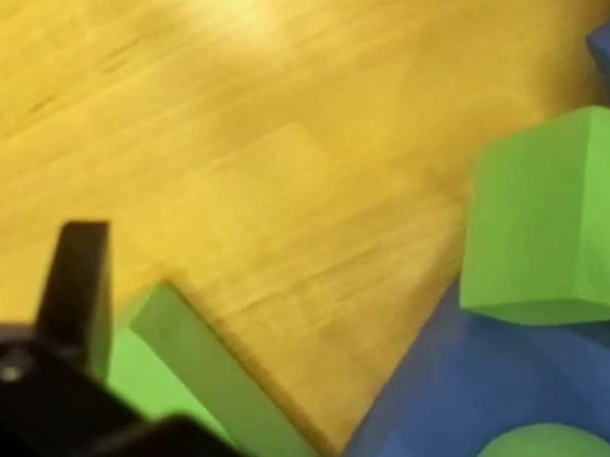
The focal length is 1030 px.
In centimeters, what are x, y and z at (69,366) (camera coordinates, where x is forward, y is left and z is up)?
(11.4, 2.6, -1.5)

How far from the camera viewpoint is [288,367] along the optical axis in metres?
0.280

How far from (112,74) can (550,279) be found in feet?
0.419

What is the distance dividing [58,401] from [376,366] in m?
0.178

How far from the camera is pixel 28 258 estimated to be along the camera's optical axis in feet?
0.920

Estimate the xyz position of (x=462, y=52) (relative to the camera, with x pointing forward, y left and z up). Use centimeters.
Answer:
(25.7, -3.8, 4.4)

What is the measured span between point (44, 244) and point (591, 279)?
151 millimetres

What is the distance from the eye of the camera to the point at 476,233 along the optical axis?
0.736 ft

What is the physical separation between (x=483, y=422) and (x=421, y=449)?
1.5cm

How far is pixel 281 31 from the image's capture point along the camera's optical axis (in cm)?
25.9

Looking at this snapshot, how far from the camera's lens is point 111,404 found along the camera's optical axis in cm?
10.6

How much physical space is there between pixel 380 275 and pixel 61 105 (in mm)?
96

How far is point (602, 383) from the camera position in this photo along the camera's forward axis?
0.233 meters

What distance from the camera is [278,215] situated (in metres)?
0.271

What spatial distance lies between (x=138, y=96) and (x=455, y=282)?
0.095 metres

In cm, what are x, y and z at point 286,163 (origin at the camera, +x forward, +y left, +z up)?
(26.8, 0.5, 1.7)

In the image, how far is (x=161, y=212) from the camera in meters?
0.274

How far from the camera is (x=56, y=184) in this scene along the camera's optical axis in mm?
274
